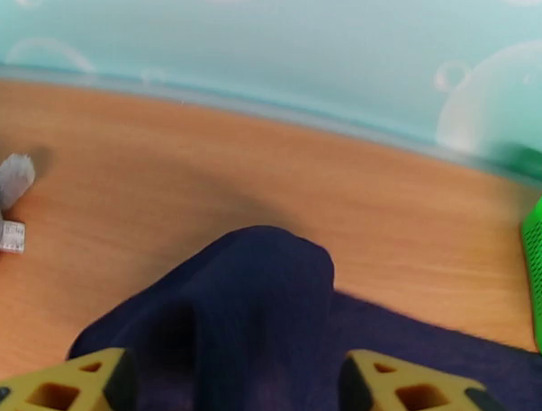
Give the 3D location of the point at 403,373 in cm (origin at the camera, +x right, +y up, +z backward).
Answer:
(3.1, -3.9, -7.6)

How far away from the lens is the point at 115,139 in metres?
0.354

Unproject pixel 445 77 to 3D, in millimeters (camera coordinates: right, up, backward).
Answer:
(208, 146, -389)

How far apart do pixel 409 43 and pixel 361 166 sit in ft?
0.484

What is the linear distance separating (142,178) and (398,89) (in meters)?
0.304

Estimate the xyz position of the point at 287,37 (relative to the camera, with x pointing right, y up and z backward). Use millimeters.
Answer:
(19, 175, -368)

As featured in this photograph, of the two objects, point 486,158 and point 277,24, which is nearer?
point 277,24

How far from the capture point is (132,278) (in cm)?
29.4

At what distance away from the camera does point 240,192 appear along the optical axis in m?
0.358

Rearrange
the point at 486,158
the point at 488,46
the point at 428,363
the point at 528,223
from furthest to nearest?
1. the point at 486,158
2. the point at 528,223
3. the point at 488,46
4. the point at 428,363

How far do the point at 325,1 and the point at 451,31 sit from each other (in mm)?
141

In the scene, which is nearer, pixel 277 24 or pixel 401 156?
pixel 277 24

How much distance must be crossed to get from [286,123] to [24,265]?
306 mm

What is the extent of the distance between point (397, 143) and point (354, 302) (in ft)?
0.733

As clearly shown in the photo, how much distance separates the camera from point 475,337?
333mm

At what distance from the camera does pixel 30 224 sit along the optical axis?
0.291 metres

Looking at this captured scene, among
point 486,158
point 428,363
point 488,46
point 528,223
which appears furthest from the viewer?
point 486,158

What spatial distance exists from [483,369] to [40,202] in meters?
0.473

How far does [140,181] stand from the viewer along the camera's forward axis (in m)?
0.339

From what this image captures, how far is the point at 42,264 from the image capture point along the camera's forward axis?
278 millimetres

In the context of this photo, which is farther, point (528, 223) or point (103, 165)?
point (528, 223)

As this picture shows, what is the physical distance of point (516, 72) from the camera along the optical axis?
361 millimetres

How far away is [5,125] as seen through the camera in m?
0.331
